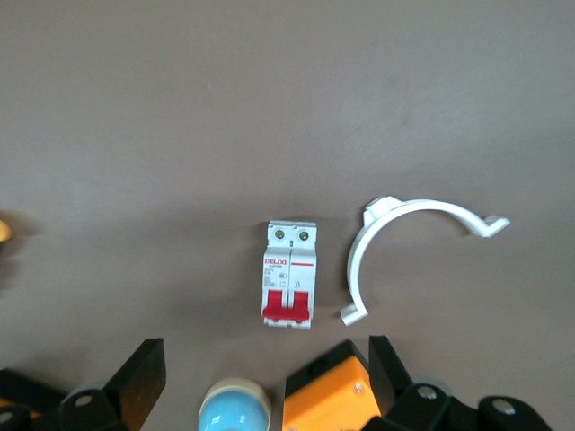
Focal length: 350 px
The true width of the circuit breaker at pixel <290, 260> is 34 mm.
End to end, the circuit breaker at pixel <290, 260> spans about 74 mm.
